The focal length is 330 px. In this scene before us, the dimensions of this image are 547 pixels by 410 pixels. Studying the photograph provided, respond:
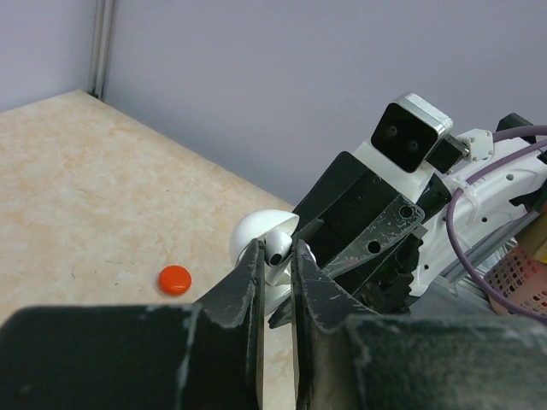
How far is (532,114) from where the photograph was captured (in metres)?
0.628

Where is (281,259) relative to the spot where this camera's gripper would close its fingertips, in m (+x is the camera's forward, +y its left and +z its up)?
(-0.012, -0.001, -0.003)

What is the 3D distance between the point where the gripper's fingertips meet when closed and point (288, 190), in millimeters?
705

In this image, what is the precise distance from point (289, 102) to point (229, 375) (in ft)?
2.391

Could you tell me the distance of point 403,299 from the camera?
483mm

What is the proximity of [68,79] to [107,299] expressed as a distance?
1.893ft

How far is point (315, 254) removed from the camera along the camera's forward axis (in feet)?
0.784

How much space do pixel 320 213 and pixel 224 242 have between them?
0.440 m

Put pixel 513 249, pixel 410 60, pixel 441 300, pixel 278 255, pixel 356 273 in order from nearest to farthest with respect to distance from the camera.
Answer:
pixel 278 255 < pixel 356 273 < pixel 410 60 < pixel 441 300 < pixel 513 249

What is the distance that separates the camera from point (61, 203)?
0.537 meters

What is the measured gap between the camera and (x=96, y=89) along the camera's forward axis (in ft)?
2.742

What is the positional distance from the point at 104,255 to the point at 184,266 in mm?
120

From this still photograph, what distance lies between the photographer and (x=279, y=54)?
69.3cm

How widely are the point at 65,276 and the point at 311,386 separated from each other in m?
0.493

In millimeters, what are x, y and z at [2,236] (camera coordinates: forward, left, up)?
(459, 382, -43)

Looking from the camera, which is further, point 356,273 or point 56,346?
point 356,273

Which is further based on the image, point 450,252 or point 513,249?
point 513,249

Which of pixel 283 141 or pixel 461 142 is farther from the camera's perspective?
pixel 283 141

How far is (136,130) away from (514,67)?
0.782 metres

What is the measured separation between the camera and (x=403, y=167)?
24.0 centimetres

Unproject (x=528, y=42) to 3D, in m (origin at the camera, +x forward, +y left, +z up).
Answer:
(0.575, -0.436, 0.284)

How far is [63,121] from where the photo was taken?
68.7cm

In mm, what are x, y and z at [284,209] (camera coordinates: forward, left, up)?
(791, -15, -10)

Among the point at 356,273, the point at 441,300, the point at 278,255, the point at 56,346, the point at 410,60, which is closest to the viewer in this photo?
the point at 56,346

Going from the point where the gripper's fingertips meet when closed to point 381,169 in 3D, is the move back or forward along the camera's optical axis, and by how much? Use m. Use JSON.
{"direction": "forward", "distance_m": 0.094}

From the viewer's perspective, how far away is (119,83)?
82.8 cm

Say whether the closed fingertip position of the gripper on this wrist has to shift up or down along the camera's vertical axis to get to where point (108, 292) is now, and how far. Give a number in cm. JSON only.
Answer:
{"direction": "down", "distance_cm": 10.3}
